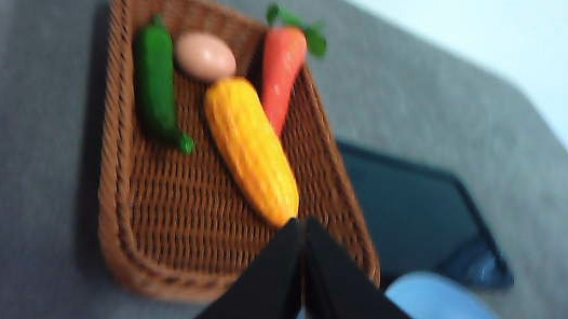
Which of the two, the carrot or the green pepper, is closer to the gripper's fingertips right now?
Answer:
the green pepper
Horizontally in the image, is the green pepper on the left or the right of the corn?
Answer:
left
To line up with the gripper, should the pinkish egg travel right or left across the picture?
Answer:
right
As seen in the frame, should the corn be carried up or down to reach the green pepper?
Answer:
up
In the image, should the pinkish egg move up or down to reach the corn?
Answer:
down
